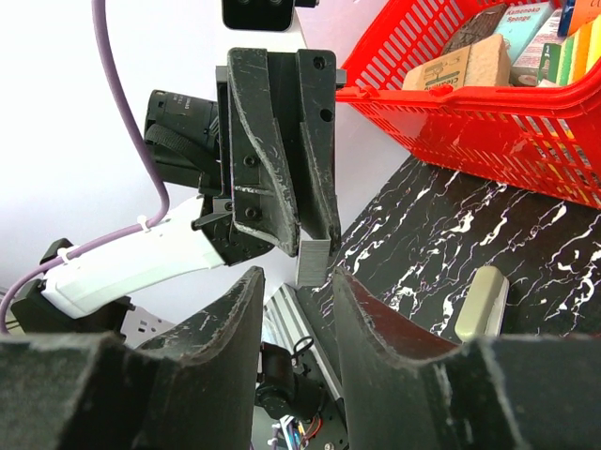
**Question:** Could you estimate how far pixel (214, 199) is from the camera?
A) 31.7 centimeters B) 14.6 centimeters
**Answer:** A

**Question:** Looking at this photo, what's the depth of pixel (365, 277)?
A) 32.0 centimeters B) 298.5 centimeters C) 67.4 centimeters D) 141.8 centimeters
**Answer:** C

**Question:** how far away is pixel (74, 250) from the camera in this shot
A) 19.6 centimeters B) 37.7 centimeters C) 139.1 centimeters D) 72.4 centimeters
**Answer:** B

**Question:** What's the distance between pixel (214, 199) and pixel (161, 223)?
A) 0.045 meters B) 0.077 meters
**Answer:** B

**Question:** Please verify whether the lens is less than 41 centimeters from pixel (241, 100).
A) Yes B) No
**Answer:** A

